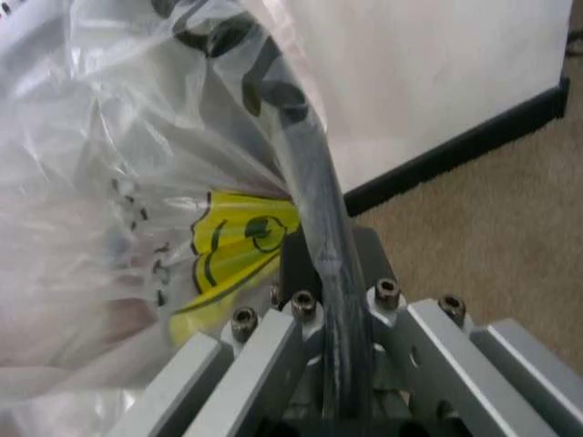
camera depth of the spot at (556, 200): 17.2 inches
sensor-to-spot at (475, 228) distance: 18.6 inches
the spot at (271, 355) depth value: 2.7 inches
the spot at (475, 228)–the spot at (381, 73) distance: 9.5 inches
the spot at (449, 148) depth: 20.2 inches
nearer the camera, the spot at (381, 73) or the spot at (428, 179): the spot at (381, 73)
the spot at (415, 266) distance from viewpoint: 19.2 inches
